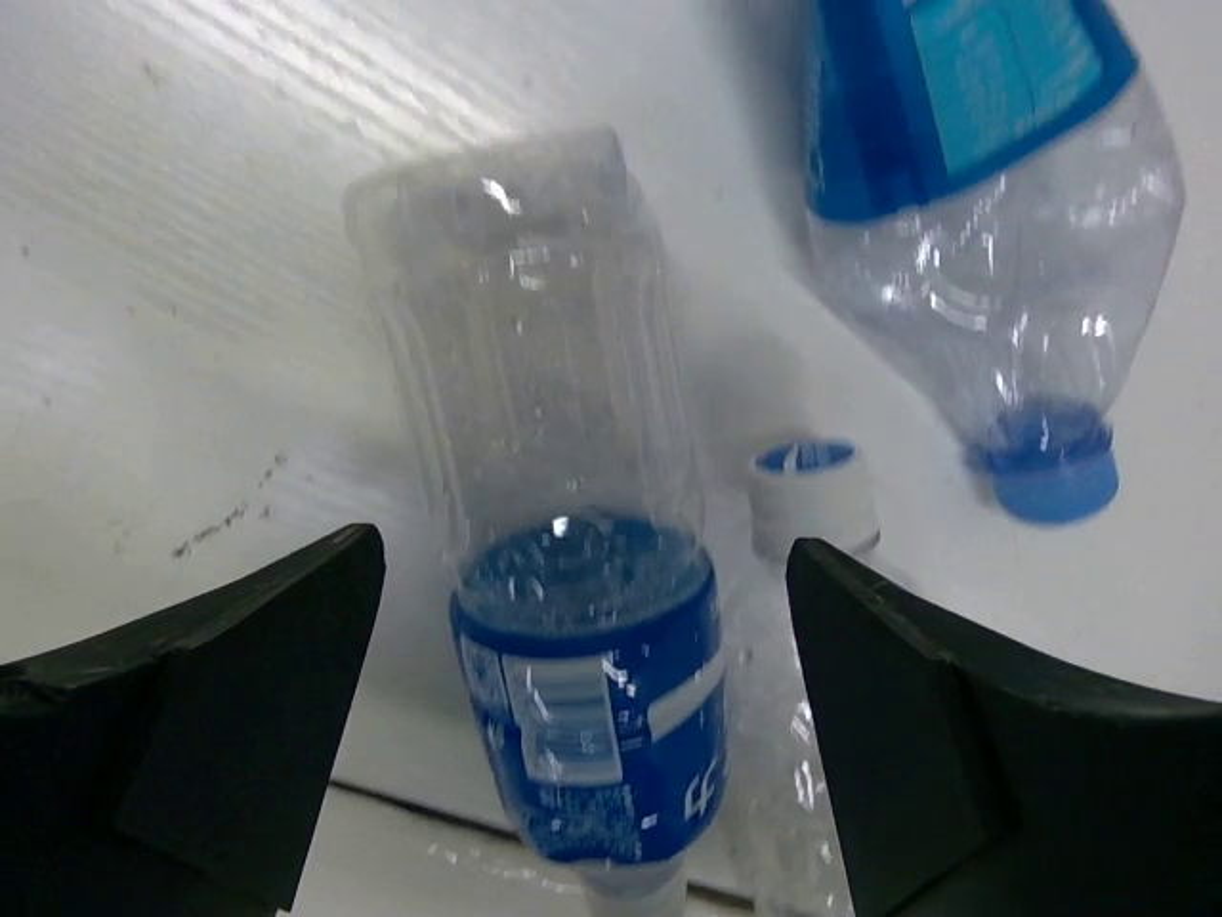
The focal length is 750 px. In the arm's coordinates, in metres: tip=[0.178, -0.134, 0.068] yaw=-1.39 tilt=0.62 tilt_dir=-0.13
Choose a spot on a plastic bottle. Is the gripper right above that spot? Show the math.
Plastic bottle: at (808, 482)
Going straight down, the gripper lands at: (544, 465)
Gap right in the image ≈ 0.058 m
Gap up in the image ≈ 0.004 m
Image right, in the arm's axes = (cos(yaw), sin(yaw)) = (cos(-1.39), sin(-1.39)) = (0.180, -0.984)
Image up, in the arm's axes = (-sin(yaw), cos(yaw)) = (0.984, 0.180)
Move = gap right × image right + gap up × image up = 0.058 × (0.180, -0.984) + 0.004 × (0.984, 0.180) = (0.014, -0.056) m
New position = tip + move = (0.178, -0.134) + (0.014, -0.056) = (0.192, -0.190) m
Distance to move = √(0.014² + (-0.056)²) = 0.058 m
Lined up (within 0.02 m)? 0.058 ≥ 0.02, so no
